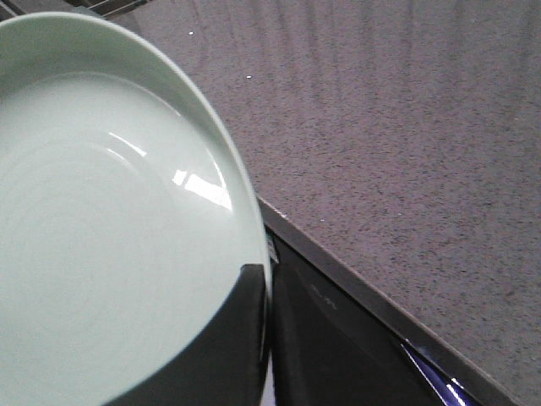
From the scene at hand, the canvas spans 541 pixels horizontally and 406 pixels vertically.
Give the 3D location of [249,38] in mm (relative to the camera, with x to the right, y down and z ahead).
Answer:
(-38, -293, 809)

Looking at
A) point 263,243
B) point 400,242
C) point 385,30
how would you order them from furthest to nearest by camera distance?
point 385,30 → point 400,242 → point 263,243

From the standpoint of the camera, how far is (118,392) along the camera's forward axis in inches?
5.83

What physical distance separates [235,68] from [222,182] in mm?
613

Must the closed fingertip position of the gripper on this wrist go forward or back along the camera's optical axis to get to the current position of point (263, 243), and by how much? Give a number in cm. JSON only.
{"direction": "forward", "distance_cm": 2.1}

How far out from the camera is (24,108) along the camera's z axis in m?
0.17

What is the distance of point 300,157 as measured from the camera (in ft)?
1.69

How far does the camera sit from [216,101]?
65.4 centimetres

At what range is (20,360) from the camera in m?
0.16

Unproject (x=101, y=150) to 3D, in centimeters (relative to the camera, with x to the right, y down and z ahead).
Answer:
(-6.5, -1.5, 16.2)

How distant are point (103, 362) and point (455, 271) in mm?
260

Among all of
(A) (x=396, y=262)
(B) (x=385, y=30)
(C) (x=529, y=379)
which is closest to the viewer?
(C) (x=529, y=379)

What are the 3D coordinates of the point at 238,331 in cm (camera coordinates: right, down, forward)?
(-0.6, 2.7, 8.0)

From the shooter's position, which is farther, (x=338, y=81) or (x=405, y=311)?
(x=338, y=81)

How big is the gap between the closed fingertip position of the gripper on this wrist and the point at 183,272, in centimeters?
4.4

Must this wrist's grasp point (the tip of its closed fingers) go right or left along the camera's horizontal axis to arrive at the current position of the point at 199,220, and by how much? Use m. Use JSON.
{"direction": "left", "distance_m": 0.025}

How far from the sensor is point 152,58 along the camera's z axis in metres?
0.14

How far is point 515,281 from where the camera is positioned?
0.31m

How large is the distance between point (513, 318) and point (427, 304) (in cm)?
7.1

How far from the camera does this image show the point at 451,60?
51.0cm

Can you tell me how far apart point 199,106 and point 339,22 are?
71.3cm

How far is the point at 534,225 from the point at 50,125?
1.142ft

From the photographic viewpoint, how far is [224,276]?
0.15 metres

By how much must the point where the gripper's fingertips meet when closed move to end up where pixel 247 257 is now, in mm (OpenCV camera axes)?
(-8, -6, 24)

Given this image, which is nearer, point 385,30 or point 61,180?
point 61,180

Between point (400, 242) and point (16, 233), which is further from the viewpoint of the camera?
point (400, 242)

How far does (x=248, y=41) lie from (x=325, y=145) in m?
0.38
